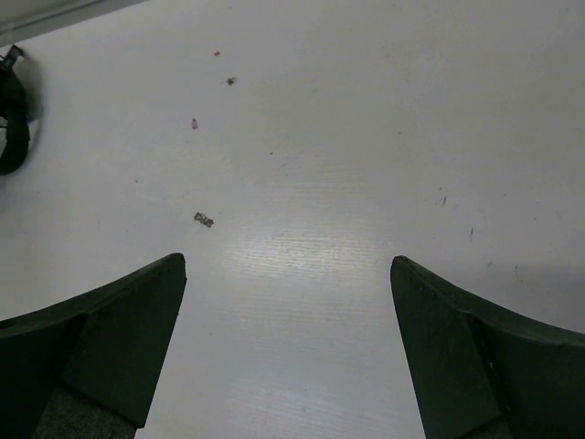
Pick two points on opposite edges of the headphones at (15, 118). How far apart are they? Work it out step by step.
True span ≈ 20.4 cm
Edges: (15, 46), (15, 170)
Span in the image = 170 - 46 = 124 px
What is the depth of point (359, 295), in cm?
34.1
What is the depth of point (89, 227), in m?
0.492
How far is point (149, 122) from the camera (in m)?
0.471
